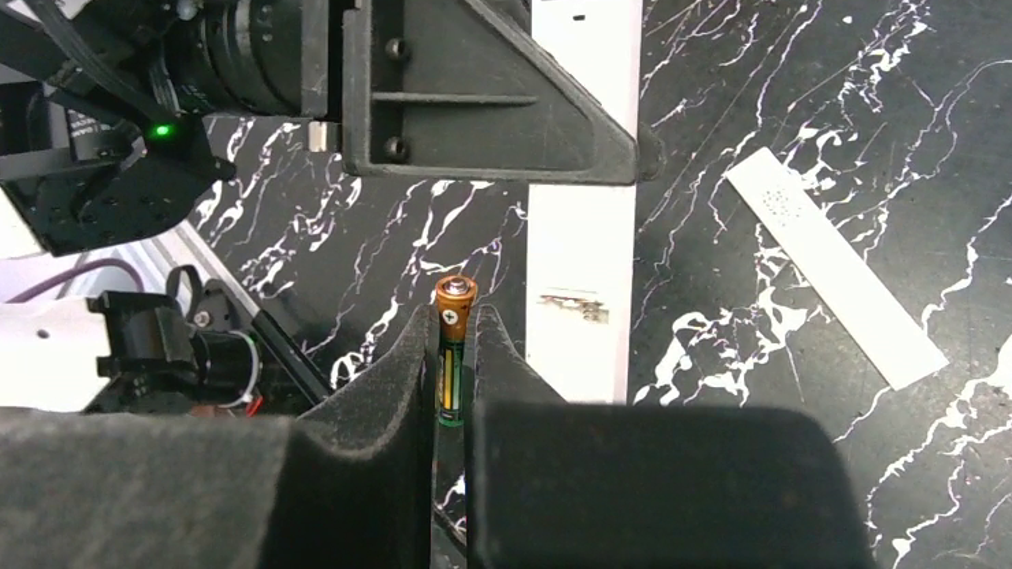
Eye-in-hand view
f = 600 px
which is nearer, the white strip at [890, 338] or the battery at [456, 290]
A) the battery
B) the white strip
A
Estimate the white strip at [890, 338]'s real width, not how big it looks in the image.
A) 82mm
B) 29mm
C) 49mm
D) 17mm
B
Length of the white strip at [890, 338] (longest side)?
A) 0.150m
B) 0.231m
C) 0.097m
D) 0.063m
A
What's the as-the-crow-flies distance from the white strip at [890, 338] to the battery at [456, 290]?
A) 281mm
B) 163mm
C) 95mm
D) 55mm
A
